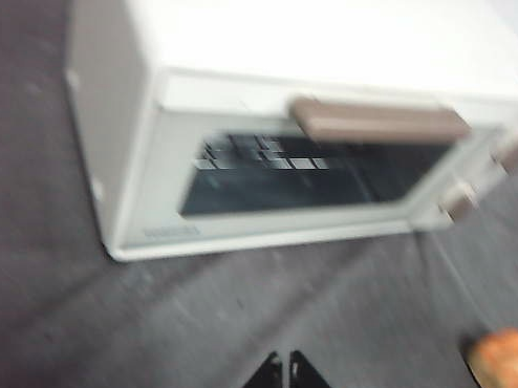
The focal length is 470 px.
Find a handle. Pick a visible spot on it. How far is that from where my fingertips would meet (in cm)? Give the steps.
Where the fingertips would meet: pixel (286, 348), depth ≈ 13.3 cm
Handle: pixel (324, 121), depth ≈ 26.6 cm
Ahead = object depth - fingertip depth = 26.6 - 13.3 = 13.3 cm
Right of the fingertips ≈ 2.1 cm
Down from the fingertips ≈ -10.0 cm
Total distance = √(ahead² + right² + down²) = √(13.3² + 2.1² + (-10.0)²) = 16.8 cm
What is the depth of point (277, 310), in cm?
41.7
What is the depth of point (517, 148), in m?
0.419
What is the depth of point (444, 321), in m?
0.492
